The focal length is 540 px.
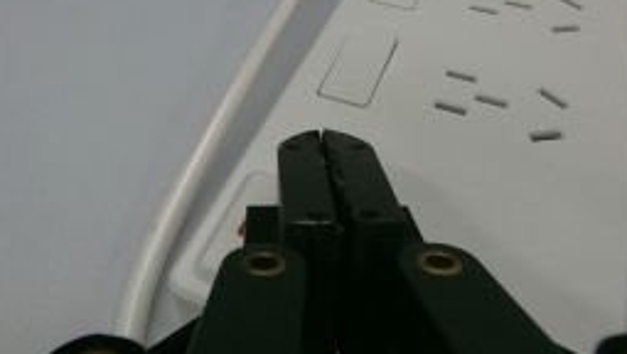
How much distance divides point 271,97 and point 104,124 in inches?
2.16

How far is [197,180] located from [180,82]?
0.172ft

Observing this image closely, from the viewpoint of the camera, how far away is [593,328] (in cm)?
10.5

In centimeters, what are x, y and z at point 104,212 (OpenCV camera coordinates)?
(-5.9, 1.0, 14.8)

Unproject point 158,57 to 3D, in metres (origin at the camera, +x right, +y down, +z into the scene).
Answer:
(-0.056, -0.043, 0.188)

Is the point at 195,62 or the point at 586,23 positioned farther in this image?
the point at 195,62

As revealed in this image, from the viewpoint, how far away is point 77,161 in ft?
0.520

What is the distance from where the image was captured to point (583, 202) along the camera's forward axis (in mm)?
122

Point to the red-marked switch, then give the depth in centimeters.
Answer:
(232, 229), 11.5 centimeters

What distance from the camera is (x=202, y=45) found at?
19.1 cm

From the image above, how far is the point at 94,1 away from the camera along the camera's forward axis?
8.20 inches

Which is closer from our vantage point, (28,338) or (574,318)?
(574,318)

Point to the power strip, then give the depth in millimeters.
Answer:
(515, 70), 147 millimeters

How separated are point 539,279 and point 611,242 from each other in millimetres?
19

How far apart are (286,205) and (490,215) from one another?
0.057m

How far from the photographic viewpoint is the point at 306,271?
69mm

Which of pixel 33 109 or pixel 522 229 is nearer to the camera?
pixel 522 229

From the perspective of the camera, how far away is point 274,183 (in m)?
0.121

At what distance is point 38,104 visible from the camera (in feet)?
0.568
